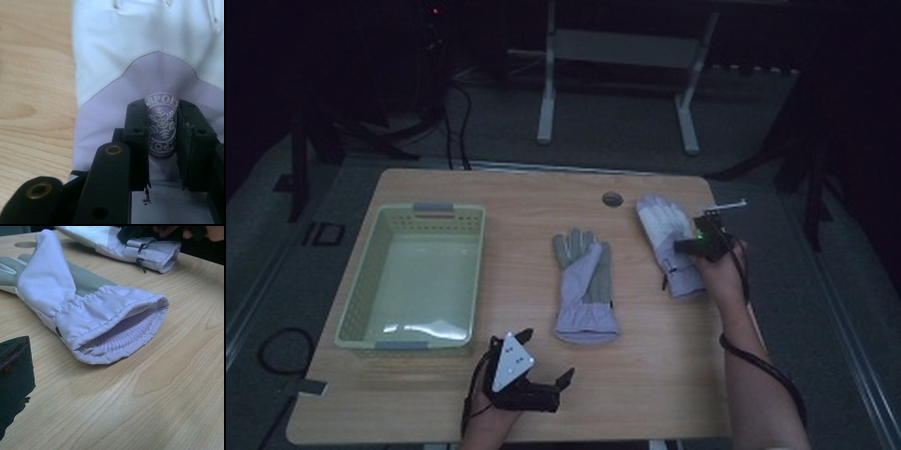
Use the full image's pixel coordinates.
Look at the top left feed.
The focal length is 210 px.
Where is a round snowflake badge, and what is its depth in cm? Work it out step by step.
Location: (160, 127)
Opposite edges: (161, 92), (166, 157)
Apparent size = sqrt((166 - 161)^2 + (157 - 92)^2) = 65 px
True size ≈ 2.8 cm
Distance from the camera = focal length * true size / apparent size = 210 * 2.8 / 65 = 9.0 cm
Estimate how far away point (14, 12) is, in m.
0.186
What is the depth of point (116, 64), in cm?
9.4
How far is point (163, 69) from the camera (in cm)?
9.0
